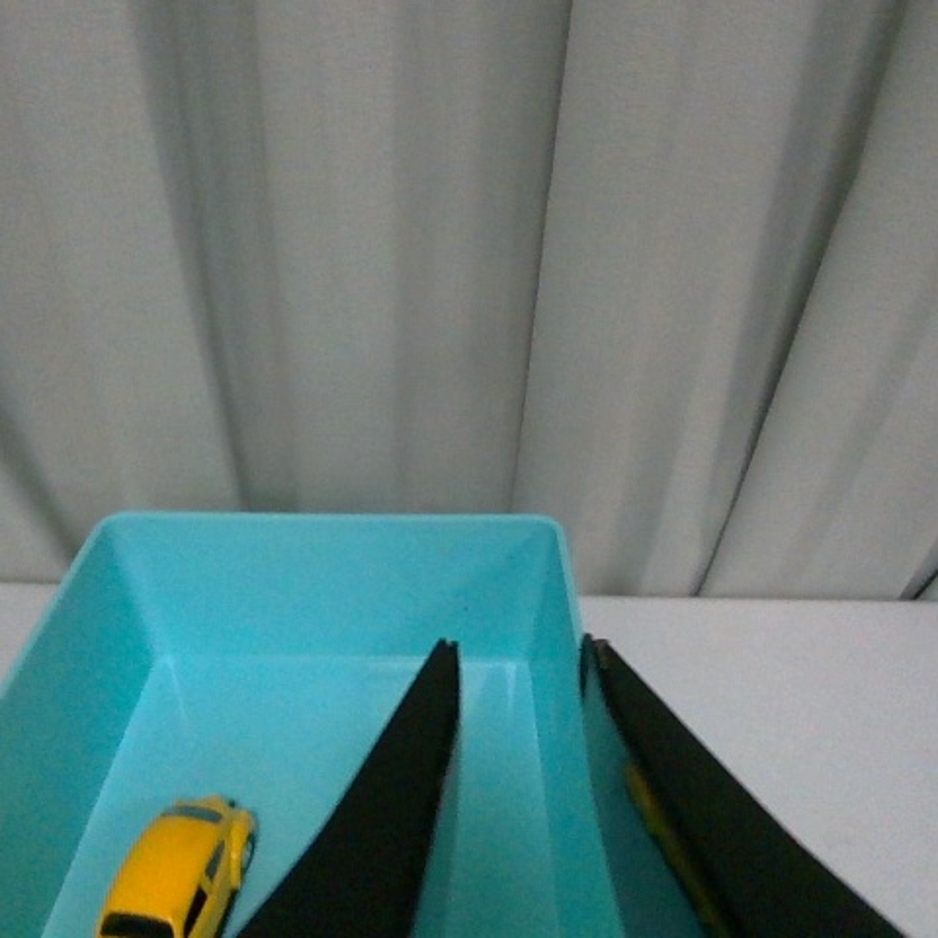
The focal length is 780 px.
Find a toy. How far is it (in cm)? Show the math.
Pixel: (178, 878)
Endpoints: (132, 852), (230, 901)
Size in the image = √((230 − 132)² + (901 − 852)²) = 110 px
Physical size ≈ 4.6 cm
Depth = focal length × physical size / size in the image = 780 × 4.6 / 110 = 32.6 cm
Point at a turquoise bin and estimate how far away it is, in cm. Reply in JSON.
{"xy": [231, 655], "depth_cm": 45.5}
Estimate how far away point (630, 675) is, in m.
0.091
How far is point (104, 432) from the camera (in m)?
0.426
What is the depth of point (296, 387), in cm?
41.2
